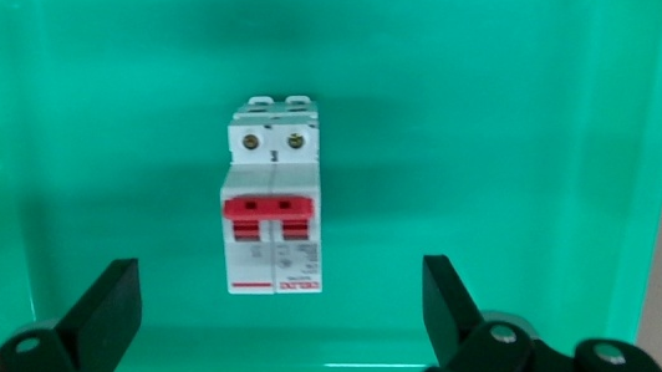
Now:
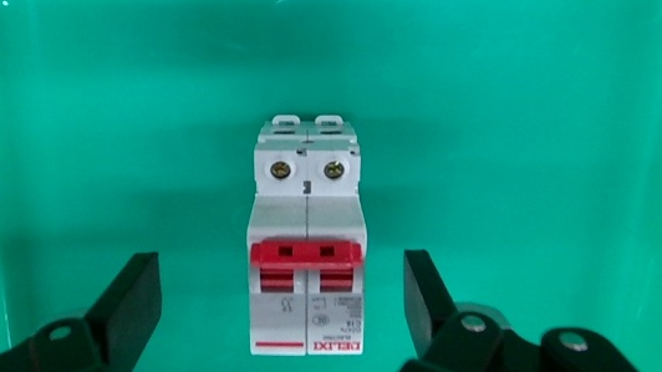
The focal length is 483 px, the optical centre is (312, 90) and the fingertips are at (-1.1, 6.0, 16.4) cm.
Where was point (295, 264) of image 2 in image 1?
[259, 216]
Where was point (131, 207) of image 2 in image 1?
[130, 179]
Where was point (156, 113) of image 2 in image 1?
[149, 97]
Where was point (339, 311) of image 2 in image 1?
[299, 256]
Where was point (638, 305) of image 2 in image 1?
[577, 256]
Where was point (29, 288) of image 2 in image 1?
[46, 252]
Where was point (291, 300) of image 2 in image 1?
[260, 247]
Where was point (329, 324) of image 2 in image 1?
[292, 267]
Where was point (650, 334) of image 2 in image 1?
[586, 280]
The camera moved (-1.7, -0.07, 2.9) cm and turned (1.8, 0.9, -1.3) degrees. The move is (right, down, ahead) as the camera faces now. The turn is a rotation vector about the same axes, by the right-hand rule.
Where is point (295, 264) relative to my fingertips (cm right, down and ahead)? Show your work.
Match in image 1: (259, 216)
Lens distortion: small
Corrected for the turn = (259, 216) rotated by (-1.8, -0.9, 1.3) degrees = (248, 231)
Shift in x = 248 - 295 = -47 px
Pixels from centre = 248 - 312 = -64 px
Depth = (focal length * move right - pixels from centre * move ahead) / shift = (483 * (-1.7) - (-64) * 2.9) / (-47) = (-821.1 - (-185.6)) / (-47) = -635.5 / (-47) = 13.5 cm
Right of the camera = (x - centre x) * depth / focal length = (295 - 312) * 13.5 / 483 = -0.5 cm
Down from the camera = (y - centre y) * depth / focal length = (264 - 90) * 13.5 / 483 = 4.9 cm
From the fingertips = (right, down, depth) - fingertips = (-0.5, 4.9, 13.5) - (-1.1, 6.0, 16.4) = (0.6, -1.1, -2.9) cm
Would closing now pinch that exact spot? maybe
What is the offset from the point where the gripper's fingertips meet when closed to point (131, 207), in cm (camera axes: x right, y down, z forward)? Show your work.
Match in image 1: (130, 179)
Lens distortion: small
Corrected for the turn = (130, 179) rotated by (-1.8, -0.9, 1.3) degrees = (118, 191)
Shift in y = 191 - 207 = -16 px
Pixels from centre = 191 - 90 = 101 px
Depth = (focal length * move down - pixels from centre * move ahead) / shift = (483 * (-0.07) - 101 * 2.9) / (-16) = (-33.81 - 292.9) / (-16) = -326.71 / (-16) = 20.4 cm
Right of the camera = (x - centre x) * depth / focal length = (131 - 312) * 20.4 / 483 = -7.6 cm
Down from the camera = (y - centre y) * depth / focal length = (207 - 90) * 20.4 / 483 = 4.9 cm
From the fingertips = (right, down, depth) - fingertips = (-7.6, 4.9, 20.4) - (-1.1, 6.0, 16.4) = (-6.5, -1.1, 4.0) cm
Would closing now pinch that exact spot? no
